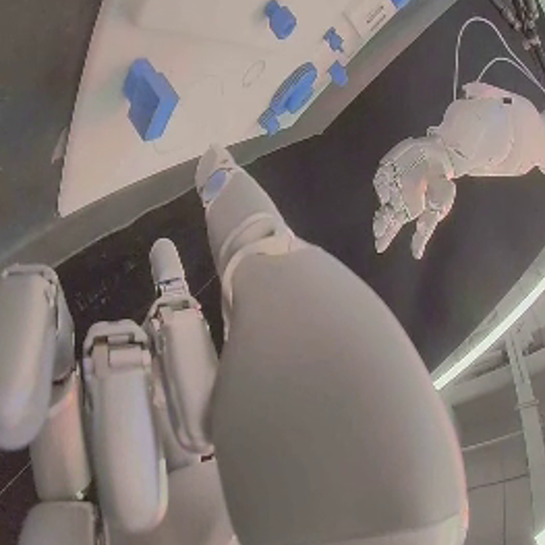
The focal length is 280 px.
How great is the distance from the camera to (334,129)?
88.8 cm

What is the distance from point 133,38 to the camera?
9.4 centimetres

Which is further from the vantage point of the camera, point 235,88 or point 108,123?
point 235,88

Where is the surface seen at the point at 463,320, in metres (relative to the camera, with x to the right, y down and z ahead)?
(0.920, 0.171, 1.171)

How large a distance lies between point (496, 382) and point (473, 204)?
231.6 cm

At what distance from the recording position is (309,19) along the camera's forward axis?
16.9 centimetres

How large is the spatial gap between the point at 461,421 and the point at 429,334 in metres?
1.939

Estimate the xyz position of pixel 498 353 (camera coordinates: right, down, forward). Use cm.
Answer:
(238.2, 63.4, 235.8)

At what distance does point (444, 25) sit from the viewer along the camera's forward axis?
63.9 cm

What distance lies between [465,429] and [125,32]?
331.5cm

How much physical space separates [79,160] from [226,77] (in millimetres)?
110

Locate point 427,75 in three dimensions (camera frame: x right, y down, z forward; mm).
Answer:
(472, -474, 701)

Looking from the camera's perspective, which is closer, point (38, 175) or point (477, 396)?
point (38, 175)

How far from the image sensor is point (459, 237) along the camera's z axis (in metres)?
1.045

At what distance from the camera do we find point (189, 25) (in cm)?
9.7

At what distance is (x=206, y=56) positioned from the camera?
0.467 ft

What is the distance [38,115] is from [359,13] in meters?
0.274

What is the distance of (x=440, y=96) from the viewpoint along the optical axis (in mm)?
723

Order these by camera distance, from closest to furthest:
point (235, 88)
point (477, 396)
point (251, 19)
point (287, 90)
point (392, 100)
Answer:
point (251, 19), point (235, 88), point (287, 90), point (392, 100), point (477, 396)

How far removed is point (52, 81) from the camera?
0.081 m

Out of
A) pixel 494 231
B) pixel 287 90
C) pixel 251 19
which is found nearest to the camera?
pixel 251 19

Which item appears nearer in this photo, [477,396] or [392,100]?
[392,100]

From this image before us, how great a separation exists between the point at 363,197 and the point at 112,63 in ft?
3.254
